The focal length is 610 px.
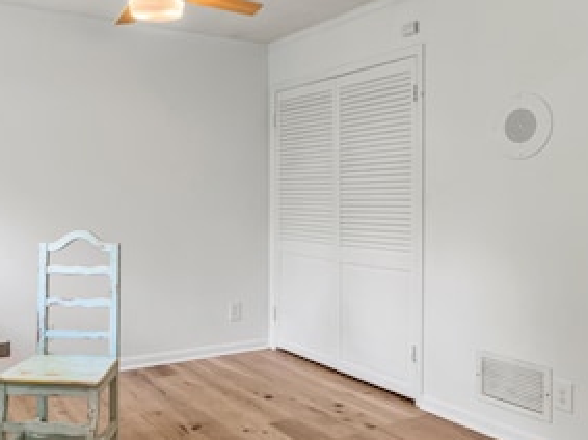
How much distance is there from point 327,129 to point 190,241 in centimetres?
131

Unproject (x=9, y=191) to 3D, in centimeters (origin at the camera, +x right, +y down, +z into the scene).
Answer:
(-185, -18, 372)

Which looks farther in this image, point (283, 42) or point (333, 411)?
point (283, 42)

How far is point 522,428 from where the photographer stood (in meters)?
3.19

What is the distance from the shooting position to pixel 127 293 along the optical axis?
4238 millimetres

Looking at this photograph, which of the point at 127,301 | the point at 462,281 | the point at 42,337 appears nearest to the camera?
the point at 42,337

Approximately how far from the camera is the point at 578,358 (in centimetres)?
297

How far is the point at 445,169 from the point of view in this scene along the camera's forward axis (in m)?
3.53

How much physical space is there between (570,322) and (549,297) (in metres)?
0.14

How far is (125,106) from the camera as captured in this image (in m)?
4.17

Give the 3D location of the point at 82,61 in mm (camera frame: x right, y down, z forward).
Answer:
(-1453, -1084, 3963)

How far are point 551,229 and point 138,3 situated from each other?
2200 mm

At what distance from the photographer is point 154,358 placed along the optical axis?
434 cm

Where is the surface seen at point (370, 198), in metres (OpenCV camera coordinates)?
(0.48, -0.14, 4.04)

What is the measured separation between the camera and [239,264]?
479cm

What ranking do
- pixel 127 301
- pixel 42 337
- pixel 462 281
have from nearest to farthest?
pixel 42 337 → pixel 462 281 → pixel 127 301

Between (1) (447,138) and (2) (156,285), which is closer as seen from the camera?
(1) (447,138)

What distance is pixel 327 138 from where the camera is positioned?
4.38 metres

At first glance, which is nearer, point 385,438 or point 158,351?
point 385,438

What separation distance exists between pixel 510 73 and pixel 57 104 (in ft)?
9.01

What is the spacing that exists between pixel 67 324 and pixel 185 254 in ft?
3.28

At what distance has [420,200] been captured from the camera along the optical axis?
3674 mm

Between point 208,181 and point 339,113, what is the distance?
1119 millimetres
